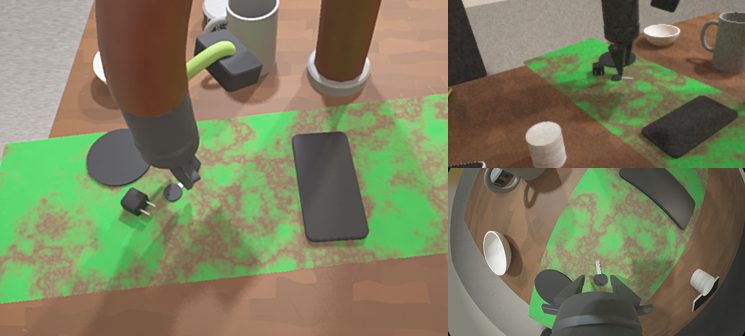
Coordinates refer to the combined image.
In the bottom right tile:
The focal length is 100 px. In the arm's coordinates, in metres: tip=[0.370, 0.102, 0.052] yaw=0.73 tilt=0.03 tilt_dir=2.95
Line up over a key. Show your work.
Key: at (600, 276)
Spot straight below the gripper: (597, 271)
Offset right in the picture ≈ 0.004 m
Offset up in the picture ≈ -0.009 m
Picture right, in the arm's axes = (cos(yaw), sin(yaw)) = (cos(0.73), sin(0.73)) = (0.745, 0.667)
Picture up, in the arm's axes = (-sin(yaw), cos(yaw)) = (-0.667, 0.745)
Move = offset right × picture right + offset up × picture up = 0.004 × (0.745, 0.667) + (-0.009) × (-0.667, 0.745) = (0.009, -0.004) m
Goal = tip + move = (0.370, 0.102) + (0.009, -0.004) = (0.379, 0.098) m
Distance to move = √(0.009² + (-0.004)²) = 0.010 m
Lined up already (within 0.02 m)? 0.010 < 0.02, so yes
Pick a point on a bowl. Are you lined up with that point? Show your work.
Bowl: at (497, 252)
Spot straight below the gripper: (597, 271)
Offset right in the picture ≈ -0.234 m
Offset up in the picture ≈ 0.031 m
Picture right, in the arm's axes = (cos(yaw), sin(yaw)) = (cos(0.73), sin(0.73)) = (0.745, 0.667)
Picture up, in the arm's axes = (-sin(yaw), cos(yaw)) = (-0.667, 0.745)
Move = offset right × picture right + offset up × picture up = -0.234 × (0.745, 0.667) + 0.031 × (-0.667, 0.745) = (-0.195, -0.133) m
Goal = tip + move = (0.370, 0.102) + (-0.195, -0.133) = (0.175, -0.031) m
Distance to move = √((-0.195)² + (-0.133)²) = 0.236 m
Lined up (within 0.02 m)? 0.236 ≥ 0.02, so no
